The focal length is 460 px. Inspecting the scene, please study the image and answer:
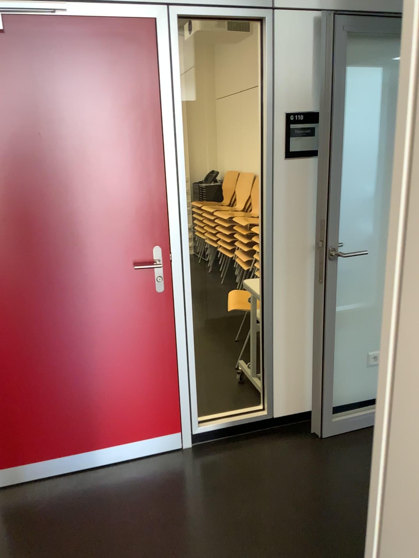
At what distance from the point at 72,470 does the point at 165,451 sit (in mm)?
478

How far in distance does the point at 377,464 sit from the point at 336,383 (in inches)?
72.5

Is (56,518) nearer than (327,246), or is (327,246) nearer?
(56,518)

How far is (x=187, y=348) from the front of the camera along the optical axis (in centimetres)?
235

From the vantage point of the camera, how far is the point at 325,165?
7.36 ft

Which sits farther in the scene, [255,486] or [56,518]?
[255,486]

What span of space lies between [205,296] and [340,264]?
2.25m

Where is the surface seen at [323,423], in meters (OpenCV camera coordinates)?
(0.62, 0.82, 2.53)

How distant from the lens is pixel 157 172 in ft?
6.86

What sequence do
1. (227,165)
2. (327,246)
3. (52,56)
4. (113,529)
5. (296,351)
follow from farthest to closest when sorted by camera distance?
(227,165) → (296,351) → (327,246) → (113,529) → (52,56)

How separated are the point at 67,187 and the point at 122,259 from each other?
1.31 ft

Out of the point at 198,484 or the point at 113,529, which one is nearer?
the point at 113,529

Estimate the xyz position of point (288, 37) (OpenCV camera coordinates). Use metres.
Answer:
(0.36, -1.06, 2.09)

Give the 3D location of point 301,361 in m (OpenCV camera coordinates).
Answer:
(0.51, 0.49, 2.58)

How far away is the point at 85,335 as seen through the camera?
7.18 feet

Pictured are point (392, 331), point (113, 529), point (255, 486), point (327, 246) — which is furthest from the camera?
point (327, 246)

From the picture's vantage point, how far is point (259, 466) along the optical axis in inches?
91.8

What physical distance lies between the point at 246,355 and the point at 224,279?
162cm

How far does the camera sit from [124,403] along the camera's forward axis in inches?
92.0

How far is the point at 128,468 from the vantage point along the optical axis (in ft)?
7.73

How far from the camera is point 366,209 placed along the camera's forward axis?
8.12 ft

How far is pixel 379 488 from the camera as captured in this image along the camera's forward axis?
2.81 feet

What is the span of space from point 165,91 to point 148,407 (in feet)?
5.01
